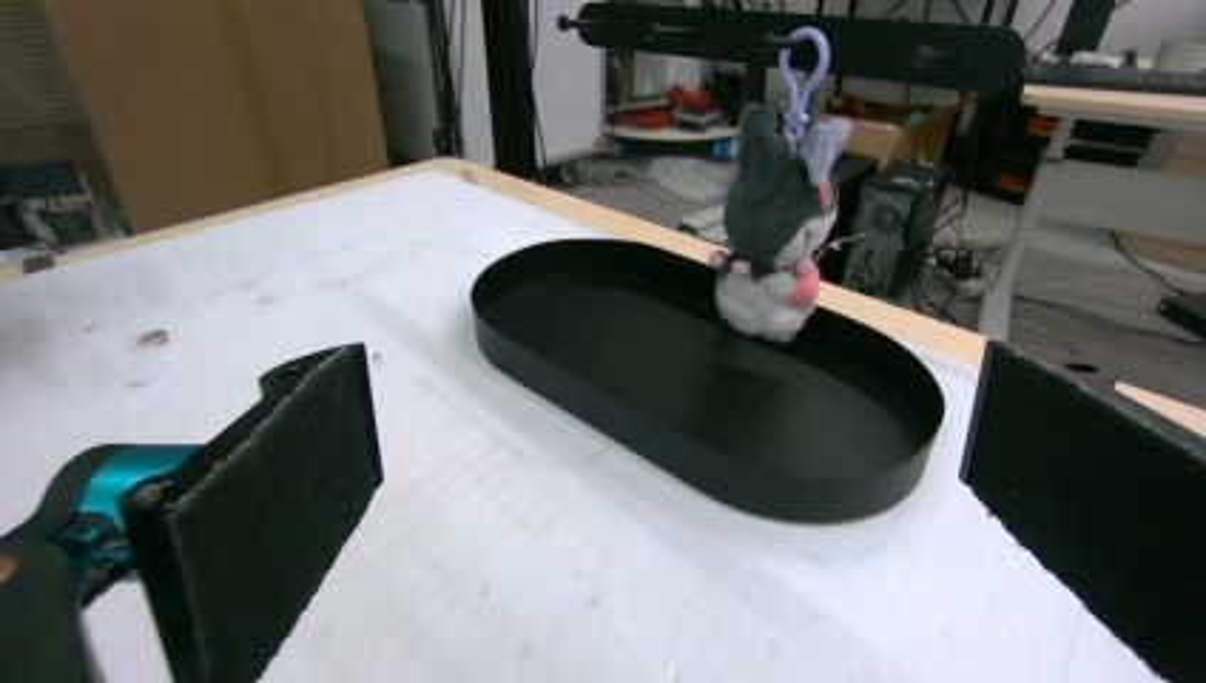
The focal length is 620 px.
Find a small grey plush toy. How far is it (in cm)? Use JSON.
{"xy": [780, 206], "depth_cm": 32.4}
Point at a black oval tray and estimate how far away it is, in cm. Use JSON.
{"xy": [792, 425], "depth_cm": 33.8}
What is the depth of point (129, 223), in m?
1.801
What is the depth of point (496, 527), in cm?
27.8
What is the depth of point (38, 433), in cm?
32.8
